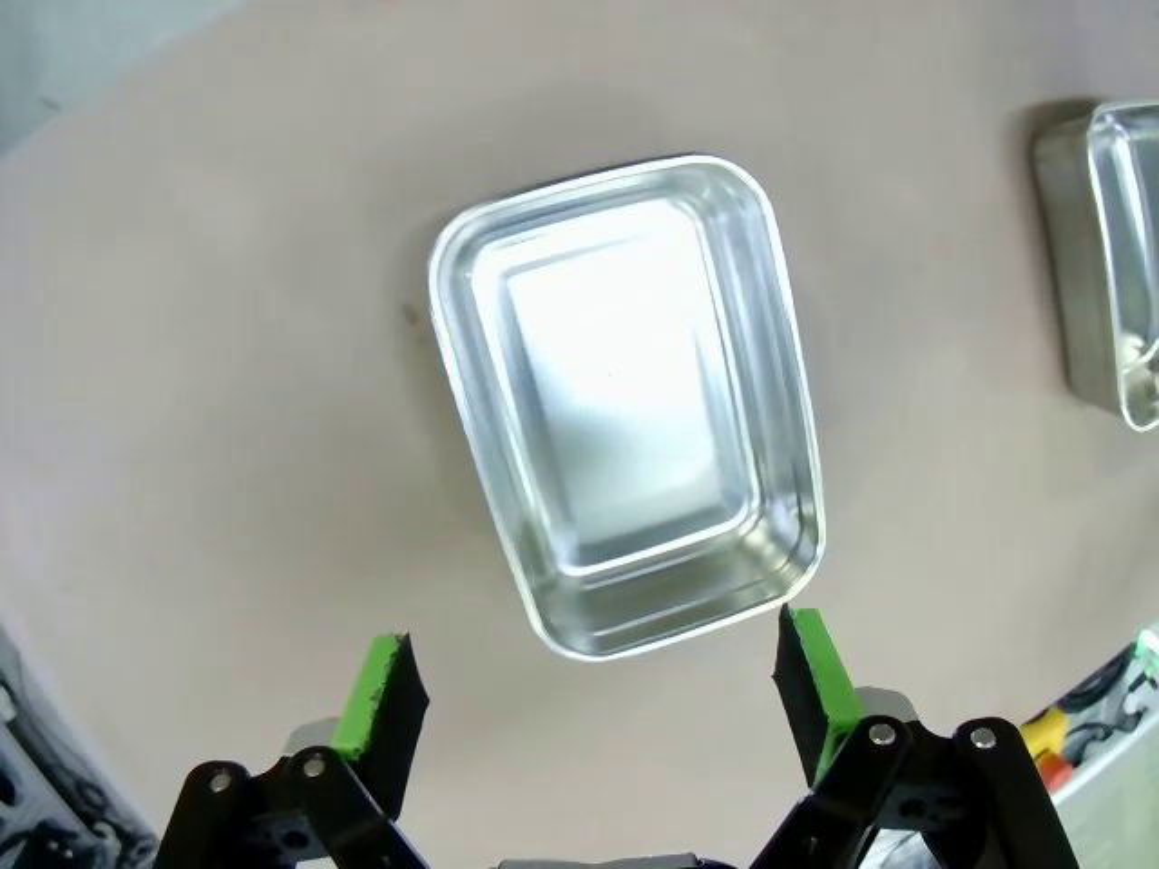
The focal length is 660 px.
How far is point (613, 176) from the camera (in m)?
0.238
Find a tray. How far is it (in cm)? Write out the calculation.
Location: (613, 306)
Edge pixels: (576, 177), (707, 627)
Apparent size = √((707 - 576)² + (627 - 177)²) = 469 px
Real size ≈ 19.2 cm
Distance from the camera = focal length · real size / apparent size = 660 · 19.2 / 469 = 27.0 cm
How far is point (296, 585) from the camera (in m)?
0.294
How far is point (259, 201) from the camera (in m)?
0.248
